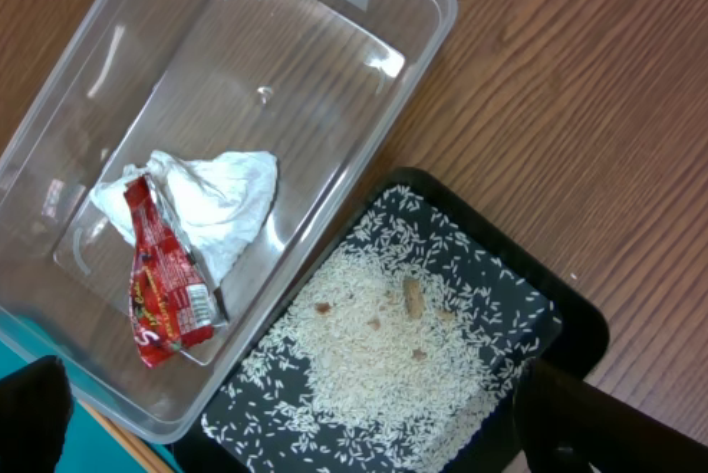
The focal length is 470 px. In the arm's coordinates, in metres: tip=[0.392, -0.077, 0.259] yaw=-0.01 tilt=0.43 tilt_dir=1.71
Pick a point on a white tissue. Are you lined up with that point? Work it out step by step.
White tissue: pixel (219, 190)
Spot straight below the gripper: (316, 256)
Gap right in the picture: about -0.072 m
Gap up in the picture: about 0.050 m
Picture right, in the arm's axes = (cos(yaw), sin(yaw)) = (cos(-0.01), sin(-0.01)) = (1.000, -0.010)
Picture up, in the arm's axes = (-sin(yaw), cos(yaw)) = (0.010, 1.000)
Move = gap right * picture right + gap up * picture up = -0.072 * (1.000, -0.010) + 0.050 * (0.010, 1.000) = (-0.071, 0.051) m
Target = tip + move = (0.392, -0.077) + (-0.071, 0.051) = (0.321, -0.026) m
Distance to move = sqrt((-0.071)^2 + 0.051^2) = 0.087 m
Lined up (within 0.02 m)? 0.087 >= 0.02, so no
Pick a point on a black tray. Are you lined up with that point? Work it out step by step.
Black tray: pixel (576, 348)
Spot straight below the gripper: (316, 256)
Gap right in the picture: about 0.183 m
Gap up in the picture: about -0.060 m
Picture right, in the arm's axes = (cos(yaw), sin(yaw)) = (cos(-0.01), sin(-0.01)) = (1.000, -0.010)
Picture up, in the arm's axes = (-sin(yaw), cos(yaw)) = (0.010, 1.000)
Move = gap right * picture right + gap up * picture up = 0.183 * (1.000, -0.010) + (-0.060) * (0.010, 1.000) = (0.182, -0.062) m
Target = tip + move = (0.392, -0.077) + (0.182, -0.062) = (0.574, -0.139) m
Distance to move = sqrt(0.182^2 + (-0.062)^2) = 0.192 m
Lined up (within 0.02 m)? 0.192 >= 0.02, so no
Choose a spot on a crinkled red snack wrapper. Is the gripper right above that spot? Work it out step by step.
Crinkled red snack wrapper: pixel (171, 301)
Spot straight below the gripper: (316, 256)
Gap right in the picture: about -0.105 m
Gap up in the picture: about -0.031 m
Picture right, in the arm's axes = (cos(yaw), sin(yaw)) = (cos(-0.01), sin(-0.01)) = (1.000, -0.010)
Picture up, in the arm's axes = (-sin(yaw), cos(yaw)) = (0.010, 1.000)
Move = gap right * picture right + gap up * picture up = -0.105 * (1.000, -0.010) + (-0.031) * (0.010, 1.000) = (-0.105, -0.030) m
Target = tip + move = (0.392, -0.077) + (-0.105, -0.030) = (0.287, -0.107) m
Distance to move = sqrt((-0.105)^2 + (-0.030)^2) = 0.109 m
Lined up (within 0.02 m)? 0.109 >= 0.02, so no
